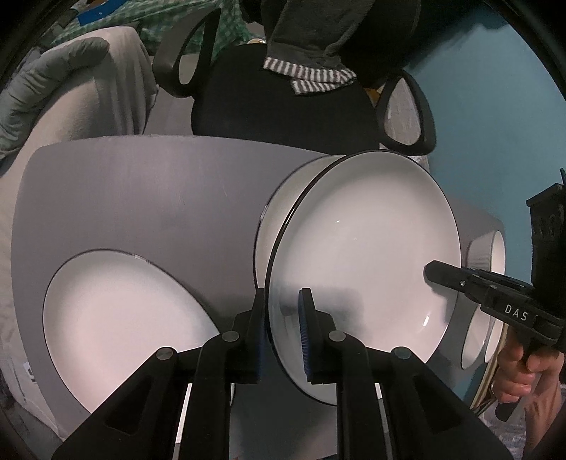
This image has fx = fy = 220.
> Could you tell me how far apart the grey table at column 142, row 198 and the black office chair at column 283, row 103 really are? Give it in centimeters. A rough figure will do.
41 centimeters
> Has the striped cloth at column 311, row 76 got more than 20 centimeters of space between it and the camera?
yes
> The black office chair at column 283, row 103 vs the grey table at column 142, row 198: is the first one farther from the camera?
yes
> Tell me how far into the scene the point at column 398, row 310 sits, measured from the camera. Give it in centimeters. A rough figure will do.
16 centimeters
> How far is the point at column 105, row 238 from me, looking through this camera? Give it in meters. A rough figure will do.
0.13 meters
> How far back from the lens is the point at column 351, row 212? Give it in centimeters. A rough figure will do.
14 centimeters
